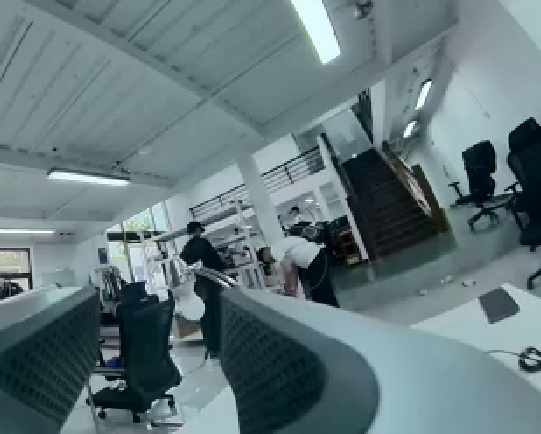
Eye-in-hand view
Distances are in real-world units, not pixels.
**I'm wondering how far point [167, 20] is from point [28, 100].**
160 cm

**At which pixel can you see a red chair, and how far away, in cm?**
not in this picture

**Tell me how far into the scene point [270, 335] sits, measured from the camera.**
9 cm

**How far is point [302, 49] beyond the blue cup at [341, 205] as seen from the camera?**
not in the image

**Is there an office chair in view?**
yes

